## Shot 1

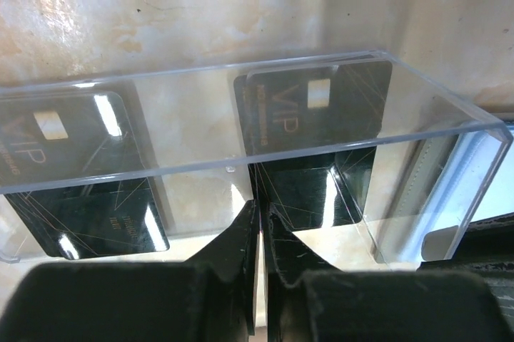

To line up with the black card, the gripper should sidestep left.
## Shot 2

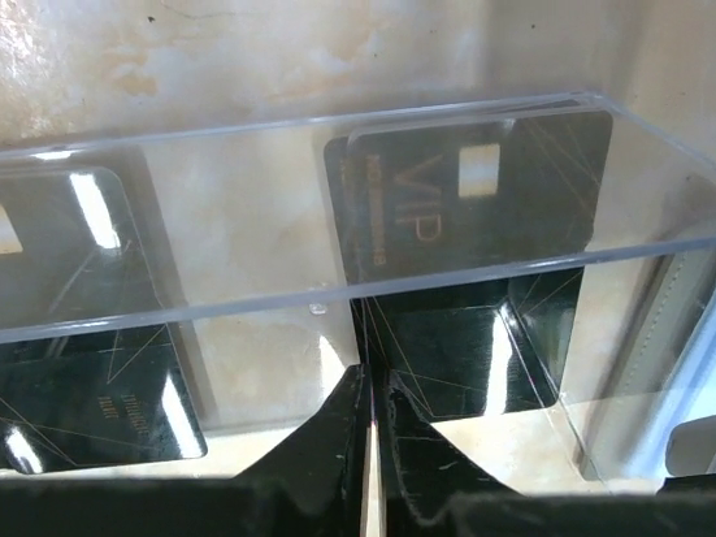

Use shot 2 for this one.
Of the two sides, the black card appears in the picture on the left.
